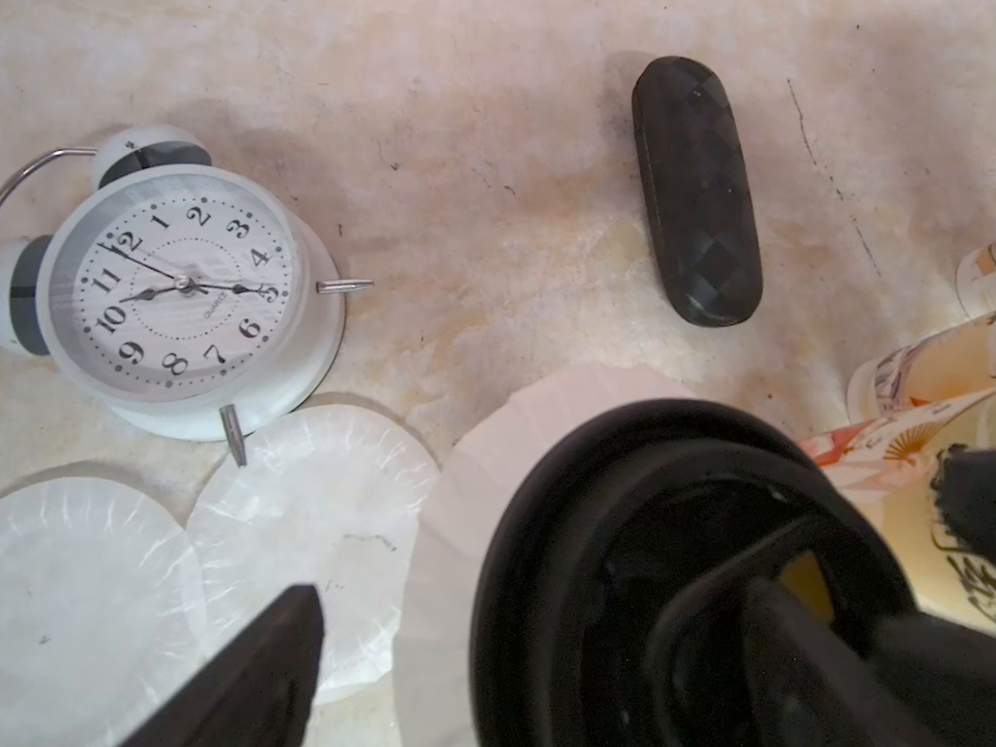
- the black oblong case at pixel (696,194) along-axis distance ahead of gripper: 23 centimeters.
- fingertip move to the leak-proof paper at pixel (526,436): Left 0 centimeters, up 2 centimeters and forward 2 centimeters.
- side offset from the jaws to the black oblong case: Right 9 centimeters.
- the black lid offset from the gripper tips along pointing direction: 1 centimeter.
- the white alarm clock distance from fingertips: 21 centimeters.
- up-down alignment to the black oblong case, tool frame: Up 1 centimeter.
